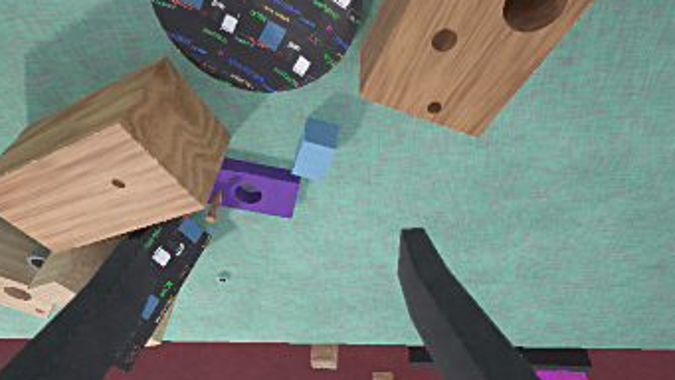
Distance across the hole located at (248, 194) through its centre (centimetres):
2.5
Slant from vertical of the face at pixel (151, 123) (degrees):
0
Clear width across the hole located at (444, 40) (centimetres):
1.2
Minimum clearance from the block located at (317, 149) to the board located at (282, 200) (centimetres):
2.4
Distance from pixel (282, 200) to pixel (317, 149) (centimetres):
8.5
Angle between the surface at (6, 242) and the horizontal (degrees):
90
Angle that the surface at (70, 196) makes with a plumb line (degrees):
90
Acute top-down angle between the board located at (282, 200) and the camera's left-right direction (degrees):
12
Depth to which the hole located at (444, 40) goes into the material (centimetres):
0.7
